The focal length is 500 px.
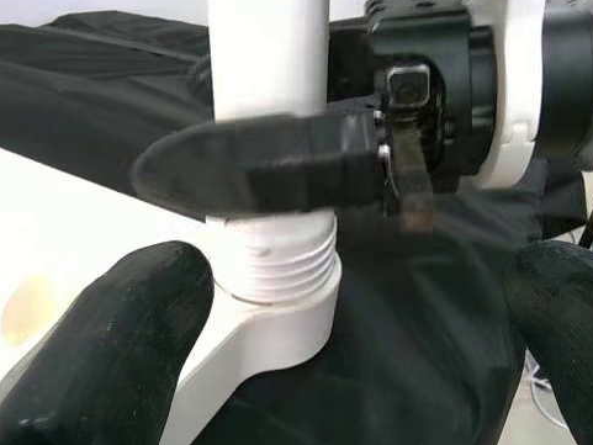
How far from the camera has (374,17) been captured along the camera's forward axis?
5.59 inches

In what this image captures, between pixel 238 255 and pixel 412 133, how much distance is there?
9.7 cm

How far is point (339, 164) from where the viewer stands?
0.434ft

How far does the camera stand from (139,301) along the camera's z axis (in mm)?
74

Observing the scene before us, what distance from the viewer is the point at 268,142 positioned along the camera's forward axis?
0.135 m

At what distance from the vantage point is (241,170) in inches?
5.35

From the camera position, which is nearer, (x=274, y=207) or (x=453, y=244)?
(x=274, y=207)

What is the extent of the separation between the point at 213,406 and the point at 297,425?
0.038m

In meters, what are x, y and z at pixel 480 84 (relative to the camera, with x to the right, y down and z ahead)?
(0.049, -0.037, 0.133)

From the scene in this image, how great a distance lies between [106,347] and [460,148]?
110 millimetres

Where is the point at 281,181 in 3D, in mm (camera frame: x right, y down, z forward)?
(-4, -11, 136)

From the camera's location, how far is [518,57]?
4.97 inches

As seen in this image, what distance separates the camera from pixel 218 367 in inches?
8.29

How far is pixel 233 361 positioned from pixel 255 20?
5.54 inches

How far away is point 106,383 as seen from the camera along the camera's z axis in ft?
0.203

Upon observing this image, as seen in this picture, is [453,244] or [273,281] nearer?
[273,281]

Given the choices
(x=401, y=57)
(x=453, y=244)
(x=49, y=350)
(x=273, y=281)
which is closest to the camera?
(x=49, y=350)

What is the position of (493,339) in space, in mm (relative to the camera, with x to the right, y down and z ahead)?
(105, 62, 262)

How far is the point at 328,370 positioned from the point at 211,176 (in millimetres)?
143

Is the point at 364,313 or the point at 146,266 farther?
the point at 364,313

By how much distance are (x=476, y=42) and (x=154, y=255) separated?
3.91 inches

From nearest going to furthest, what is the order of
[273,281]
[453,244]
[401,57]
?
[401,57]
[273,281]
[453,244]

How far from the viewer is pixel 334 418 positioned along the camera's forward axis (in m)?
0.225
